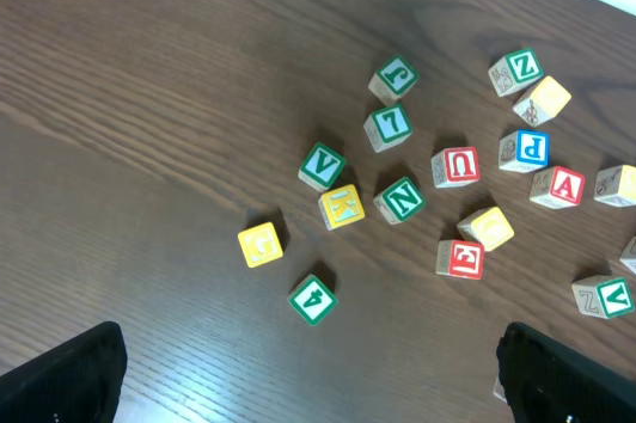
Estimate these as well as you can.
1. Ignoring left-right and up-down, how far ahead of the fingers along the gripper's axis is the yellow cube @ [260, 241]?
203 mm ahead.
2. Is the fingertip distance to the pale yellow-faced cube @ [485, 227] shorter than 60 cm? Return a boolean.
true
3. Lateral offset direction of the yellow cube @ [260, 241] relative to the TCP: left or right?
Left!
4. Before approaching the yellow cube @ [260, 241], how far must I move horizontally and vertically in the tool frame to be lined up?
The sideways and vertical offset from the gripper's axis to the yellow cube @ [260, 241] is 40 mm left and 93 mm down.
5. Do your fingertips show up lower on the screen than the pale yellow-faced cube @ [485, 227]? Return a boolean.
True.
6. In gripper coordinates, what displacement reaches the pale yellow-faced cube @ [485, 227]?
It's 153 mm right, 90 mm down and 223 mm forward in the gripper's frame.
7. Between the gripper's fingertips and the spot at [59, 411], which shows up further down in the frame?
In the frame, the spot at [59, 411] appears further down.
